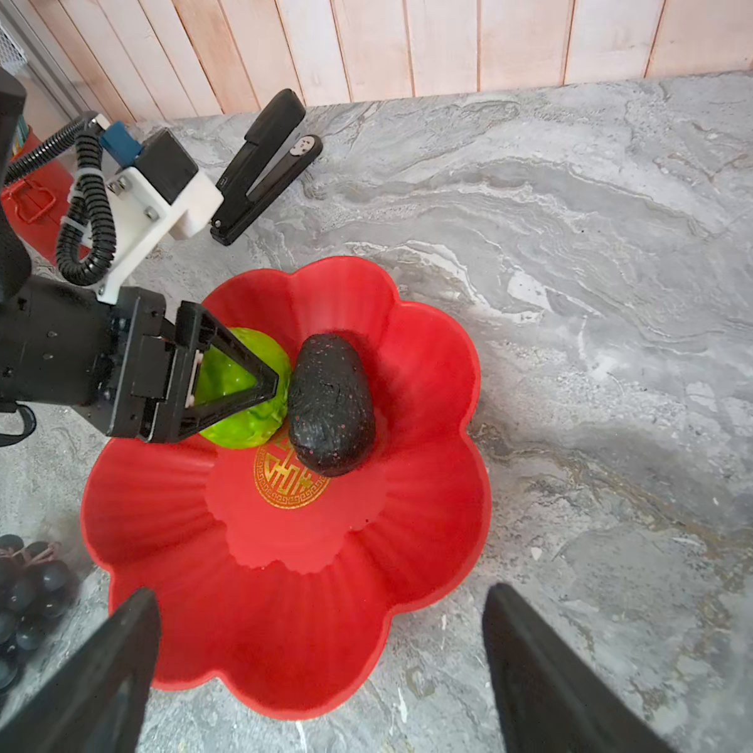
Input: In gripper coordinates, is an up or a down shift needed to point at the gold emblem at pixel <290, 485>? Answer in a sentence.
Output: In the gripper's frame, the vertical direction toward the gold emblem at pixel <290, 485> is down.
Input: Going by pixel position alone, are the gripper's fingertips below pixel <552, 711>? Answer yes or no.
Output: No.
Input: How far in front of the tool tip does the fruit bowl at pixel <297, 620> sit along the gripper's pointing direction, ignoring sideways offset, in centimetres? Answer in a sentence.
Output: That'd be 8 centimeters.
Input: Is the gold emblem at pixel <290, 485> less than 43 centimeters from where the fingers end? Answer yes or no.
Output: Yes
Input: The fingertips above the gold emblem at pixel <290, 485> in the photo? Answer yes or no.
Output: No.
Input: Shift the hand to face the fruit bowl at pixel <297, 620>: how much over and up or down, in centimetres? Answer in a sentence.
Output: That's 1 centimeter to the left and 13 centimeters down.
